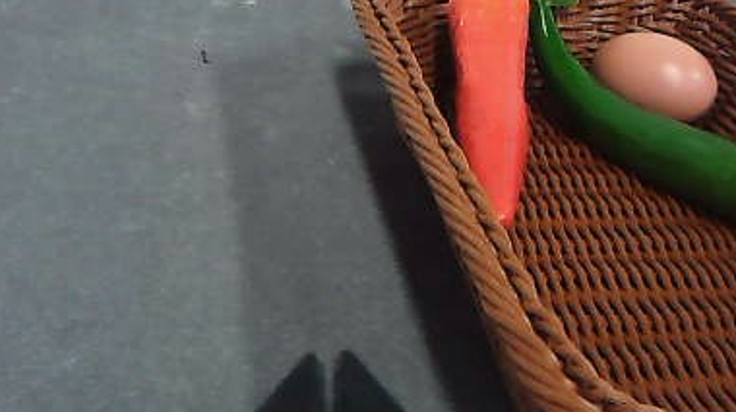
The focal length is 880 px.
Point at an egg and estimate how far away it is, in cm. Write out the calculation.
Pixel: (653, 72)
Edges: (595, 52), (717, 92)
Size in the image = √((717 - 595)² + (92 - 52)²) = 128 px
Actual size ≈ 5.9 cm
Depth = focal length · actual size / size in the image = 880 · 5.9 / 128 = 40.6 cm
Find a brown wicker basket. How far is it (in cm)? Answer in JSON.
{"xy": [667, 337], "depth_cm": 30.7}
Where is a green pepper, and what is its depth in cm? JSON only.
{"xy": [667, 149], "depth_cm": 37.4}
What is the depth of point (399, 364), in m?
0.300
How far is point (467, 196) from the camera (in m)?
0.274
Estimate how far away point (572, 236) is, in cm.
35.3
